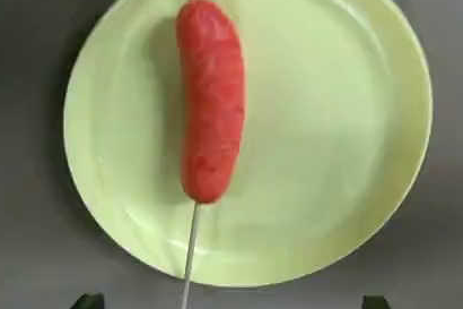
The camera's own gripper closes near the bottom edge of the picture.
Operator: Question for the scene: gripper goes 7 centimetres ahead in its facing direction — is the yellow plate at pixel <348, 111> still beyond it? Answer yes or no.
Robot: Yes.
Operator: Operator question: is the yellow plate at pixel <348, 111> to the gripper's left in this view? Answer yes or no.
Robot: No.
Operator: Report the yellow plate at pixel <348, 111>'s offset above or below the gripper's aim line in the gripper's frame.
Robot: 6.7 centimetres up.
